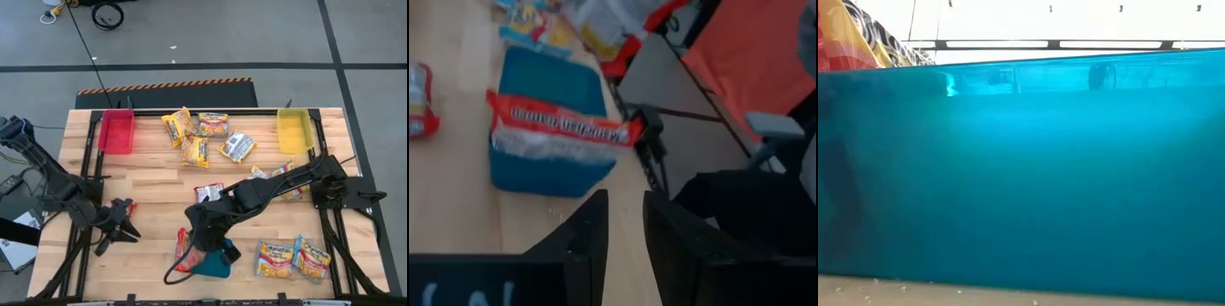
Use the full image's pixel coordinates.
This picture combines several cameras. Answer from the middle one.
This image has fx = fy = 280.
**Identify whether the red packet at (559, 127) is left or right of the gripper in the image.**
left

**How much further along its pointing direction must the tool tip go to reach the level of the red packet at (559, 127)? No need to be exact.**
0.14 meters

